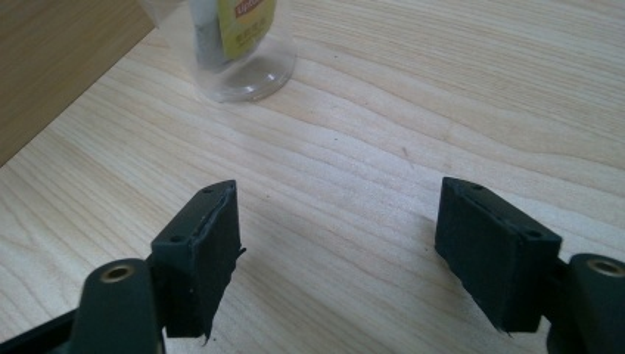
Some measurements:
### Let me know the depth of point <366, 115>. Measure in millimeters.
About 133mm from the camera.

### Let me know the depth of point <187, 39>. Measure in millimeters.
About 116mm from the camera.

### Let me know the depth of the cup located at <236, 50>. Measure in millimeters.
About 126mm from the camera.

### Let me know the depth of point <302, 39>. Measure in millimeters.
About 158mm from the camera.

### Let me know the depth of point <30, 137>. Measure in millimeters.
About 144mm from the camera.

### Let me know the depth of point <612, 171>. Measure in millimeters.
About 111mm from the camera.

